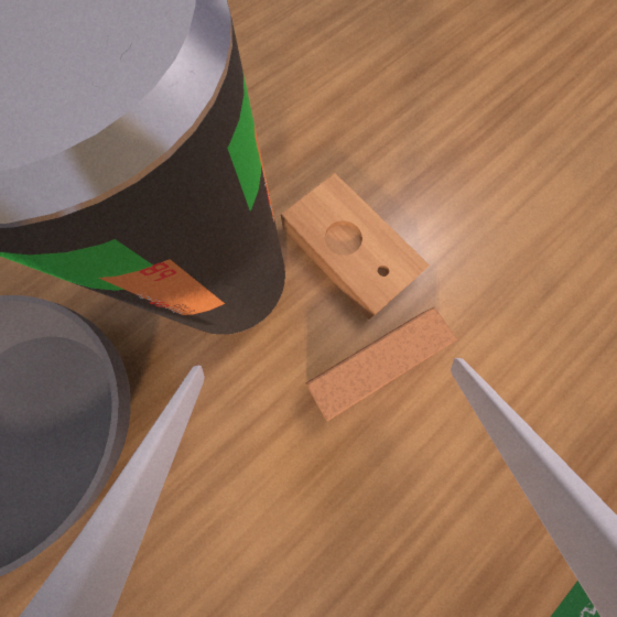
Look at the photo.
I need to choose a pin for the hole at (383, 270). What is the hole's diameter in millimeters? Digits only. 6
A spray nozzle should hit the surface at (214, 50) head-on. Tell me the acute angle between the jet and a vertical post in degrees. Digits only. 45
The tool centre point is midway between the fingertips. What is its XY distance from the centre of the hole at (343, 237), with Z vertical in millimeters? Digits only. 70
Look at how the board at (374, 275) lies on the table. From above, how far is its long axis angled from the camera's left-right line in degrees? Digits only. 49
